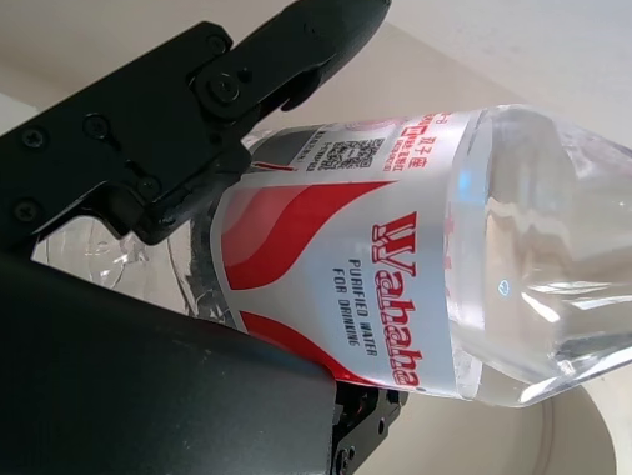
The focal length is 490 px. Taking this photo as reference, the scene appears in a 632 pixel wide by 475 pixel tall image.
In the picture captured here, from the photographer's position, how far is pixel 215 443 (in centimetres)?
6.9

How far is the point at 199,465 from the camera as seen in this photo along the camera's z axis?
0.218ft

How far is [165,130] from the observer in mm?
78

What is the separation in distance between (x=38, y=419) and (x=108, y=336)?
0.45 inches

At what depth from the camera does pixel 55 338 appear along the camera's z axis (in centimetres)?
5.4

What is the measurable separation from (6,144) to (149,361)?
3.6 cm

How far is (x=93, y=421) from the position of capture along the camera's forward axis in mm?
56

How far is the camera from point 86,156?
0.236 feet

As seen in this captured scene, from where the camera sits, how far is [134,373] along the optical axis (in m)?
0.060

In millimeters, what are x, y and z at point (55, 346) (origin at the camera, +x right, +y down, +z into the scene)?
(-29, 12, 54)

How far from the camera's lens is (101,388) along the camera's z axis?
5.7 centimetres

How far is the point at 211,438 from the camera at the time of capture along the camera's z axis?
68 mm

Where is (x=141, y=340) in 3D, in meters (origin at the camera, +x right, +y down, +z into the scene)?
(-0.022, 0.013, 0.062)

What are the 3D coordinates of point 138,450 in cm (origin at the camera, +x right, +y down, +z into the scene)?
(-2.2, 2.6, 6.0)
